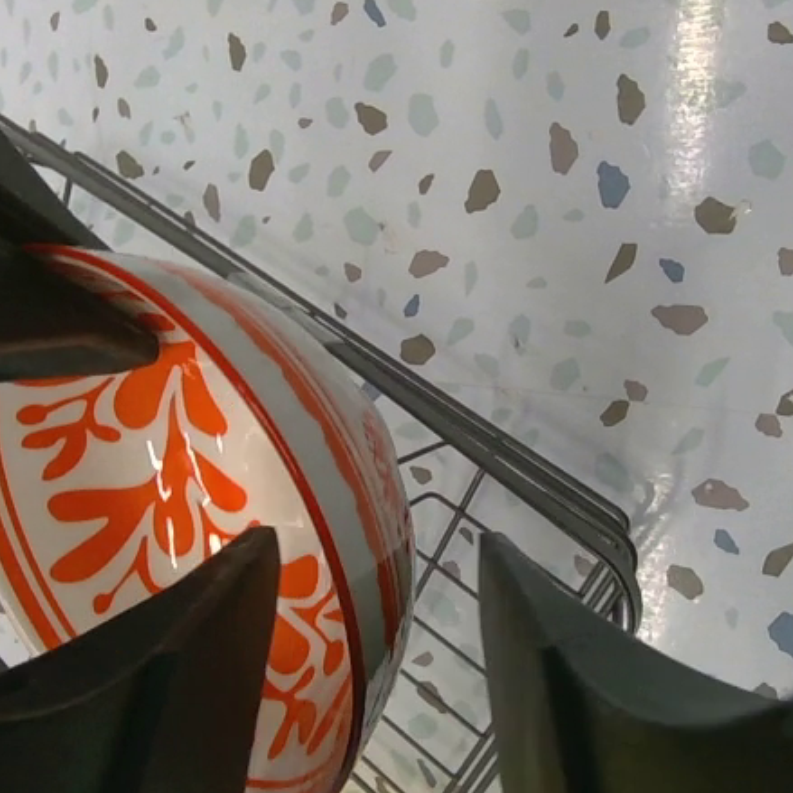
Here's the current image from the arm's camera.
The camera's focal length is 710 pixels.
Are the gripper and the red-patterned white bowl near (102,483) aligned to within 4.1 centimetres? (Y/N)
N
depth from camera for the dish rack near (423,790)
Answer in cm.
around 37.4 centimetres
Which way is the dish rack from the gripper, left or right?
right
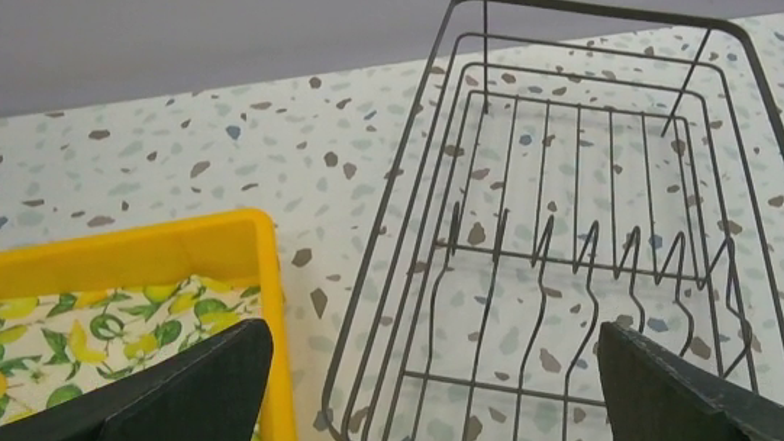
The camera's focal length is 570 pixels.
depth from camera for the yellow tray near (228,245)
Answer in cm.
around 39.7 centimetres
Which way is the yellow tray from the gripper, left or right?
left
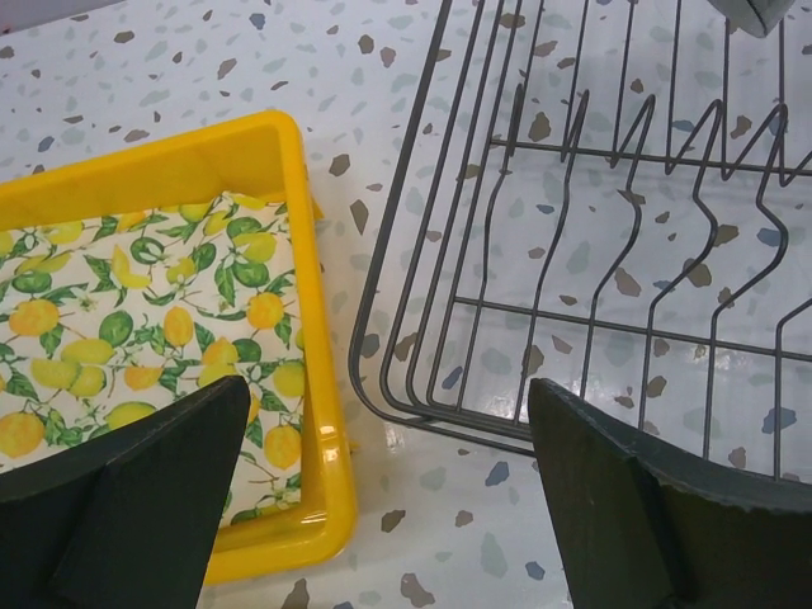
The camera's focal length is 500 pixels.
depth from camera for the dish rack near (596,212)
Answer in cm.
around 30.9 centimetres
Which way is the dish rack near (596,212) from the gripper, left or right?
right
